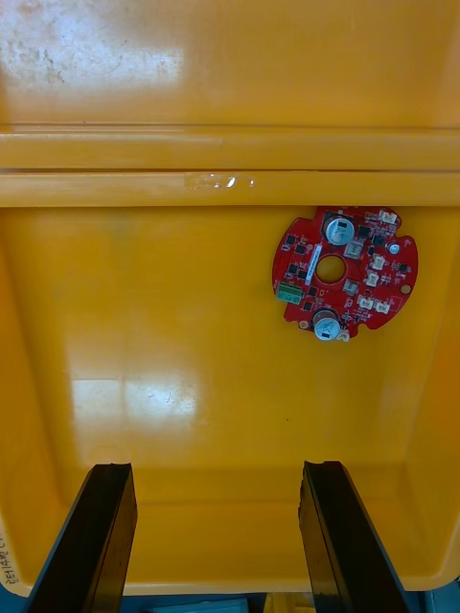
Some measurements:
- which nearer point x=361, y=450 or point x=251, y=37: point x=251, y=37
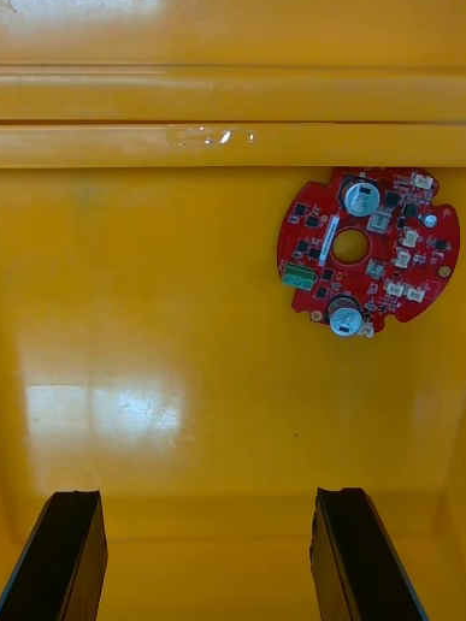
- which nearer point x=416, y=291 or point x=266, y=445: point x=416, y=291
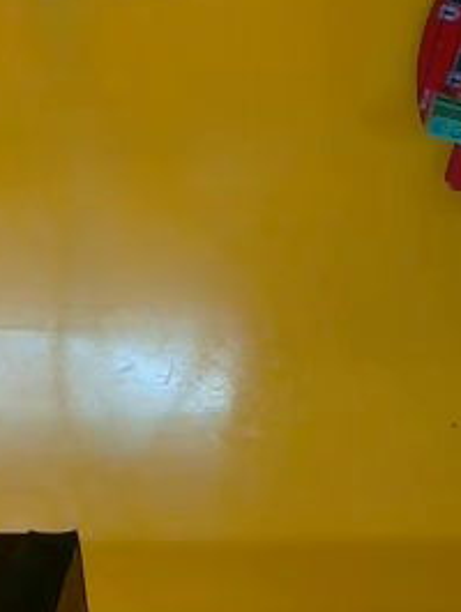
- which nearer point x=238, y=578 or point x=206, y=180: point x=206, y=180
